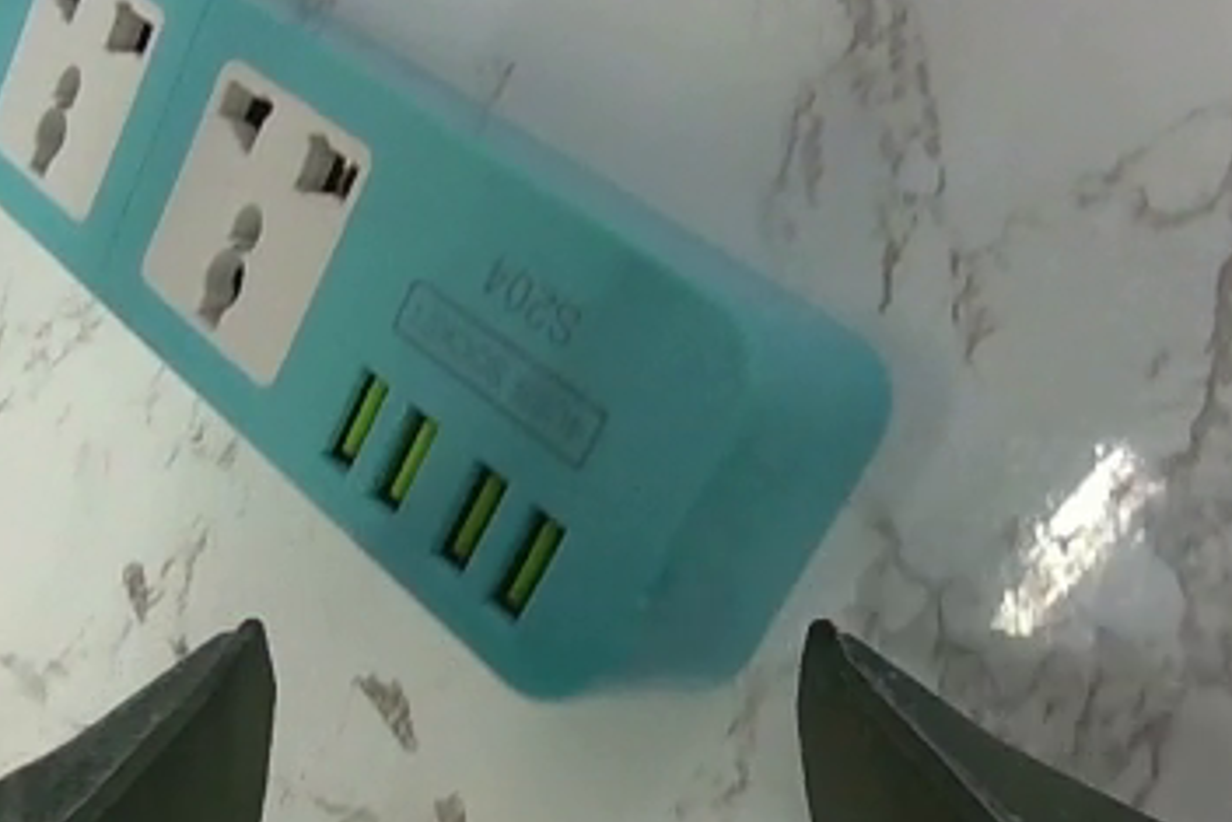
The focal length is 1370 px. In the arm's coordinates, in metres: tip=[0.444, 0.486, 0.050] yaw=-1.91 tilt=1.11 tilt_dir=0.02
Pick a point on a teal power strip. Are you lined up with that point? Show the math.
Teal power strip: at (582, 428)
Where the gripper would land if lowered vertically: (532, 666)
Gap right in the image: about 0.009 m
Gap up in the image: about 0.025 m
Image right, in the arm's axes = (cos(yaw), sin(yaw)) = (cos(-1.91), sin(-1.91)) = (-0.333, -0.943)
Image up, in the arm's axes = (-sin(yaw), cos(yaw)) = (0.943, -0.333)
Move = gap right * image right + gap up * image up = 0.009 * (-0.333, -0.943) + 0.025 * (0.943, -0.333) = (0.021, -0.017) m
Goal = tip + move = (0.444, 0.486) + (0.021, -0.017) = (0.465, 0.469) m
Distance to move = sqrt(0.021^2 + (-0.017)^2) = 0.027 m
Lined up (within 0.02 m)? 0.027 >= 0.02, so no
